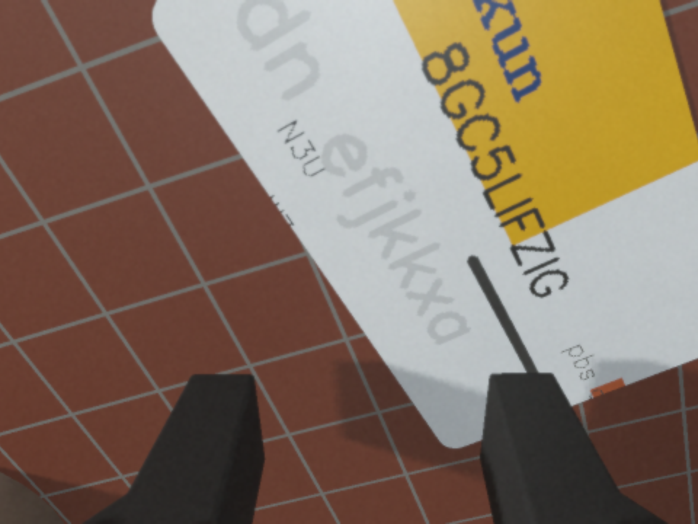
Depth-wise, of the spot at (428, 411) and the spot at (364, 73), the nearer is the spot at (364, 73).
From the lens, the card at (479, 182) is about 8.1 centimetres away.
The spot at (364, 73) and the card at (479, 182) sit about 2.2 centimetres from each other.
